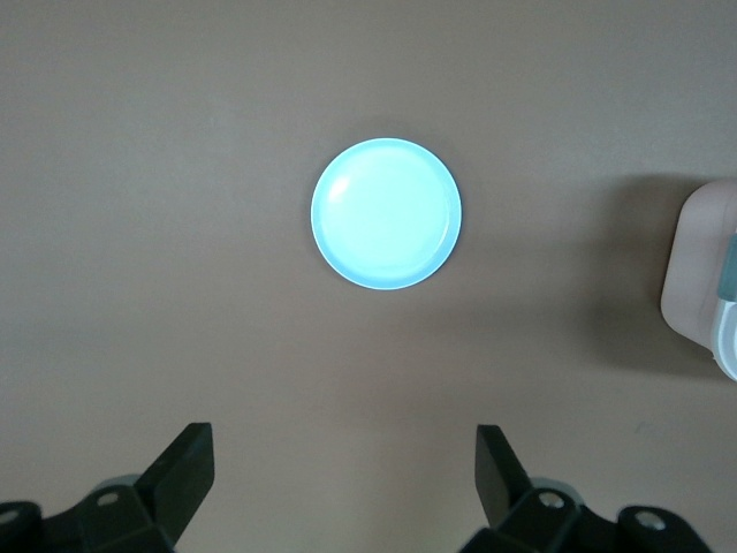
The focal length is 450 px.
Input: In this picture, how far from the camera is pixel (263, 414)?
Output: approx. 24.2 in
Input: In this picture, how far from the camera is the box at (703, 281)?
Output: approx. 18.9 in
Input: In this picture, how far from the camera is pixel (571, 229)?
Output: approx. 22.3 in
Input: In this picture, how far from the camera is pixel (187, 505)?
Output: approx. 5.2 in
Input: In this picture, how far from the camera is pixel (111, 447)?
Output: approx. 24.8 in
Input: In this picture, how far from the camera is pixel (648, 171)?
Output: approx. 21.7 in
Input: What's the depth to pixel (207, 475)?
Output: approx. 5.8 in
Input: What is the distance between pixel (156, 237) and the box at (703, 281), measured point to point?
Output: approx. 25.6 in
